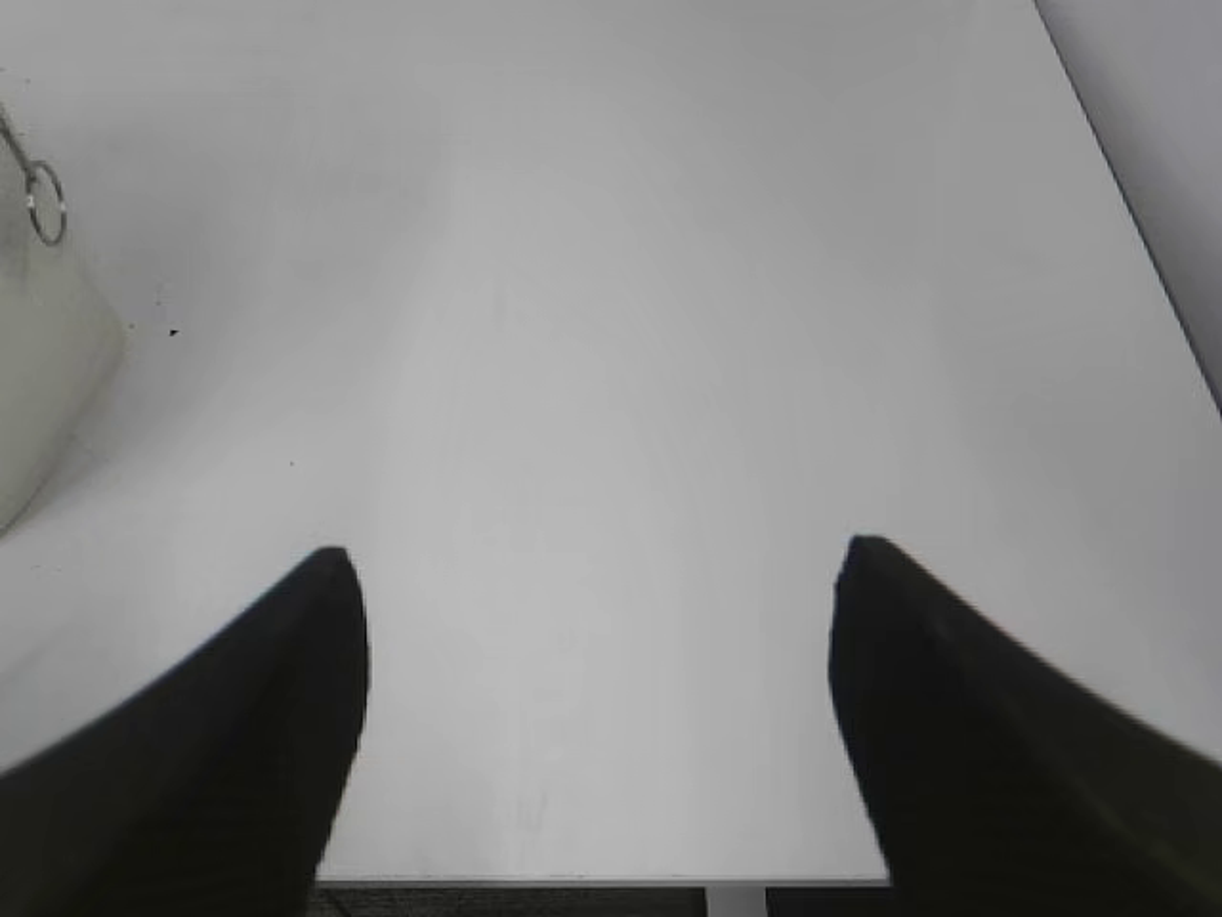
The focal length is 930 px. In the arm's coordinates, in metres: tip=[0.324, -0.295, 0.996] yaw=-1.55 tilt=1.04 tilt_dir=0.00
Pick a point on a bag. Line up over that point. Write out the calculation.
Bag: at (62, 339)
Going straight down, the gripper lands at: (574, 903)
Gap right in the picture ≈ -0.195 m
Gap up in the picture ≈ 0.188 m
Picture right, in the arm's axes = (cos(yaw), sin(yaw)) = (cos(-1.55), sin(-1.55)) = (0.021, -1.000)
Picture up, in the arm's axes = (-sin(yaw), cos(yaw)) = (1.000, 0.021)
Move = gap right · picture right + gap up · picture up = -0.195 · (0.021, -1.000) + 0.188 · (1.000, 0.021) = (0.184, 0.199) m
New position = tip + move = (0.324, -0.295) + (0.184, 0.199) = (0.508, -0.096) m
Distance to move = √(0.184² + 0.199²) = 0.271 m
Lined up already (within 0.02 m)? 0.271 ≥ 0.02, so no
